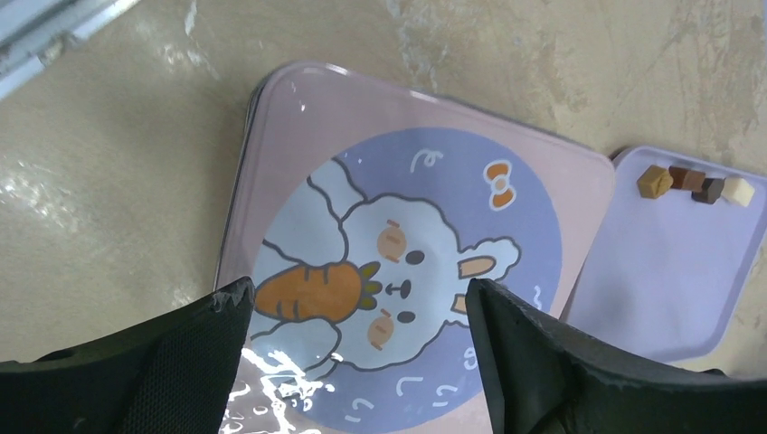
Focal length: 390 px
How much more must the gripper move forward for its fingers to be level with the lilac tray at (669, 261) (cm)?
15.5

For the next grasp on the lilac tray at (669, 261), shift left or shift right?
right

